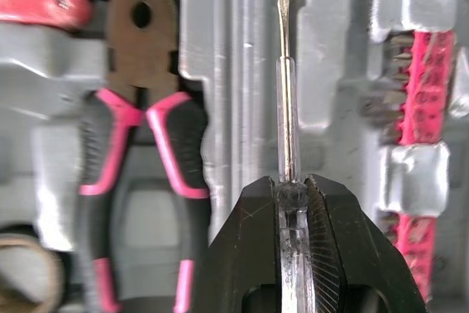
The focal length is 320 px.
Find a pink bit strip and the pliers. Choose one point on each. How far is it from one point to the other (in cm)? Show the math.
Pink bit strip: at (128, 116), depth ≈ 12.7 cm
Pliers: at (142, 10), depth ≈ 12.3 cm
Gap in the image plane ≈ 4.1 cm
Depth gap = 12.7 − 12.3 = 0.4 cm
Distance = √(gap in the image plane² + depth gap²) = √(4.1² + 0.4²) = 4.1 cm
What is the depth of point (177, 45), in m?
0.126
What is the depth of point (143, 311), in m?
0.144
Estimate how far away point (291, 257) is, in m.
0.093
